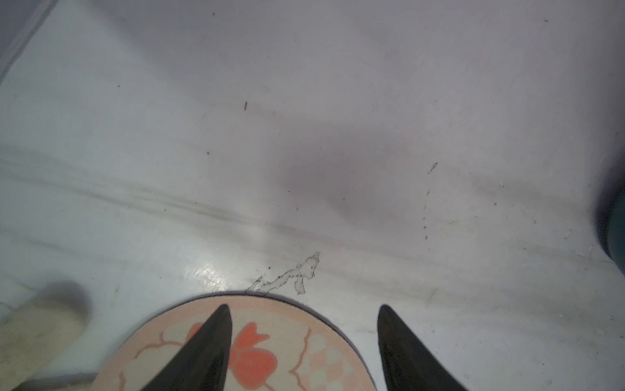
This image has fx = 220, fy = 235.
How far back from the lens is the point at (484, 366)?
Roughly 140 mm.
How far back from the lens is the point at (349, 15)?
Roughly 117 mm.
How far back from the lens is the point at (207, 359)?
Roughly 71 mm.
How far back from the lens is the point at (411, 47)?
Roughly 120 mm.
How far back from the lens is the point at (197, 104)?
Roughly 116 mm.
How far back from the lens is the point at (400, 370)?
Roughly 76 mm.
